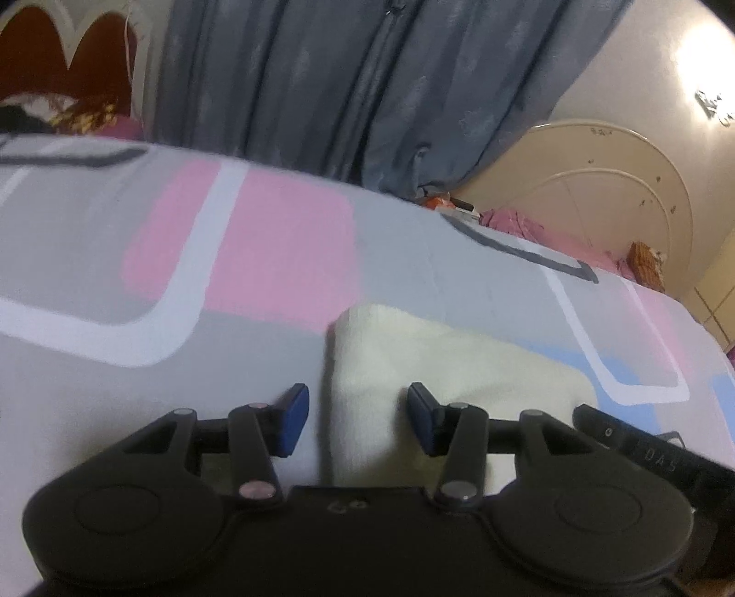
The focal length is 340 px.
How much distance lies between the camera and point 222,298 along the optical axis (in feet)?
0.601

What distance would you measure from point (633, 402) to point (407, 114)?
1.008 m

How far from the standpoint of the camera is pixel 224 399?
14.5 centimetres

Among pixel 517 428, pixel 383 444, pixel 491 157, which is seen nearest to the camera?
pixel 517 428

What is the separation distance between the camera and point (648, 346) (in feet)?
1.076

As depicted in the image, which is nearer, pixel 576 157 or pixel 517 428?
pixel 517 428

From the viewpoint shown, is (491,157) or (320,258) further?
(491,157)

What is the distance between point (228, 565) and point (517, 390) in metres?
0.175

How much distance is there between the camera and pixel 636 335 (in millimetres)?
334

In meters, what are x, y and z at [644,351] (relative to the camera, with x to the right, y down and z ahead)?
(0.357, 0.050, 0.315)

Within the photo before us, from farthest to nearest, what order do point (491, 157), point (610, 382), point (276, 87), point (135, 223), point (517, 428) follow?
1. point (491, 157)
2. point (276, 87)
3. point (610, 382)
4. point (135, 223)
5. point (517, 428)

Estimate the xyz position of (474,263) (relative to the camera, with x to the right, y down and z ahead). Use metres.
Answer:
(0.106, -0.044, 0.299)

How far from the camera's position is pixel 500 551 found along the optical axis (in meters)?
0.044

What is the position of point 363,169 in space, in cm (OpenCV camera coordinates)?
(1.4, -47.5, 107.4)

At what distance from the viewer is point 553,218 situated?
4.234ft

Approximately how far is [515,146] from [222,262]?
1235 millimetres

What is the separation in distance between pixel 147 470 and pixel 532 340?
0.270m

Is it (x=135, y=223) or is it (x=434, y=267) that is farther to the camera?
(x=434, y=267)

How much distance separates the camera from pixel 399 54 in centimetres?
82.8

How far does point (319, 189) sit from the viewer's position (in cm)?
30.1

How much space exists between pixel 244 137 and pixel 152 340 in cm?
106.4

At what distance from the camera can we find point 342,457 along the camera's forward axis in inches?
5.14

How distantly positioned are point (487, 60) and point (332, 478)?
117.6 cm
